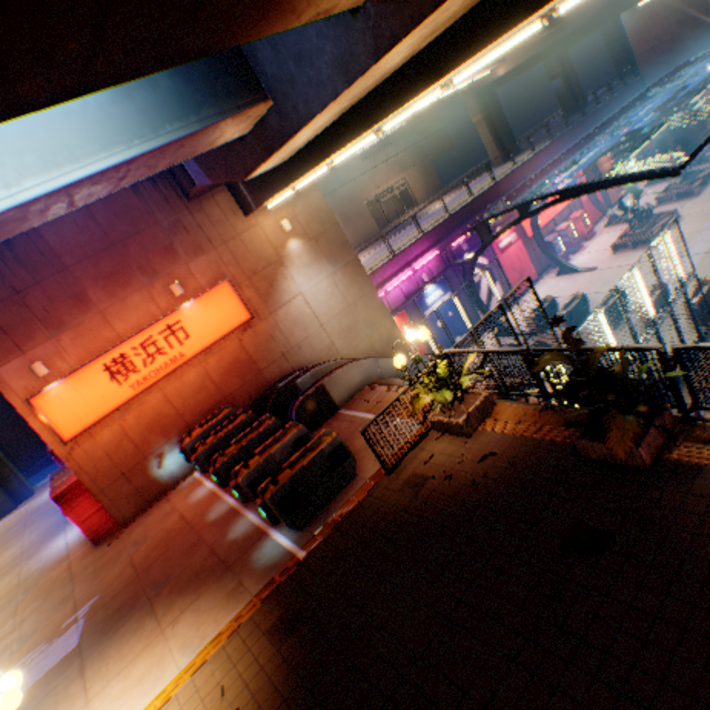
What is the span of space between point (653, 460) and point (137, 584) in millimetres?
11477

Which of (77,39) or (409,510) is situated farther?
(409,510)

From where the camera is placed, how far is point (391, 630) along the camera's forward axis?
703cm

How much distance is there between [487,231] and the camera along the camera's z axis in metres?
24.0

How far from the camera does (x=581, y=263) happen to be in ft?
101

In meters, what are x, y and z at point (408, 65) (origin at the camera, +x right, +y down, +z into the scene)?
(1.02, -5.48, 8.95)

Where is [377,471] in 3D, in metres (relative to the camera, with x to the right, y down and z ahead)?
(0.52, 2.48, 10.73)

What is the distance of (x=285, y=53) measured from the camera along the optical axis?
906 centimetres

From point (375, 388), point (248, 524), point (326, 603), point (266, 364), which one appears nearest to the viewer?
point (326, 603)

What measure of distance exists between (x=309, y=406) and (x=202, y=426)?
4472mm

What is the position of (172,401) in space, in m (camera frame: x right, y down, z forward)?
(-5.87, 1.48, 16.68)

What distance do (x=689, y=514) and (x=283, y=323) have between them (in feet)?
48.3

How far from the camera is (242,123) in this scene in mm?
10783

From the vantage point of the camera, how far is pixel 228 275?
17.6 m

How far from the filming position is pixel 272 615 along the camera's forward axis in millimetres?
8687

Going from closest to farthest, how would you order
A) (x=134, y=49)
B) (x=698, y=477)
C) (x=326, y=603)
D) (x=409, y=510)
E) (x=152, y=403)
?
(x=134, y=49)
(x=698, y=477)
(x=326, y=603)
(x=409, y=510)
(x=152, y=403)

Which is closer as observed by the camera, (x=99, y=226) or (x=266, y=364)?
(x=99, y=226)

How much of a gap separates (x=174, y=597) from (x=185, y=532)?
8.26 feet

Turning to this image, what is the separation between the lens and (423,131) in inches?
2117

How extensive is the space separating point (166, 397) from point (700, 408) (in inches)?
581

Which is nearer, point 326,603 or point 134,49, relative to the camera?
point 134,49

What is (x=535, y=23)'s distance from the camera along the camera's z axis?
8.01 meters

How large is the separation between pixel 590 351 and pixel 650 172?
12869 millimetres
